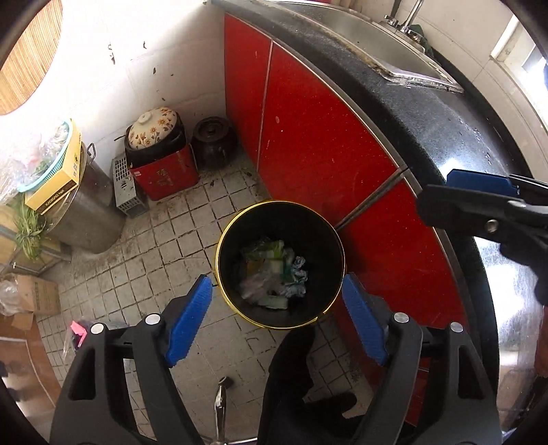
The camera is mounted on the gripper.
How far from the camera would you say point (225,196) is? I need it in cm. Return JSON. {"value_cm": 96.3}
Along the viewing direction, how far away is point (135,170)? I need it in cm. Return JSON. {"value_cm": 67.3}
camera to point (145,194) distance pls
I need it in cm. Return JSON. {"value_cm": 85.9}
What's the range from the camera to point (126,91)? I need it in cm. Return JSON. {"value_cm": 55.8}
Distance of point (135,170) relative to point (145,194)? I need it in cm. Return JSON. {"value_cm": 21.2}
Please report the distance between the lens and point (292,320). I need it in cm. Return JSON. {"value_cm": 38.9}
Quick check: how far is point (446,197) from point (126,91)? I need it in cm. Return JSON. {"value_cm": 96.8}
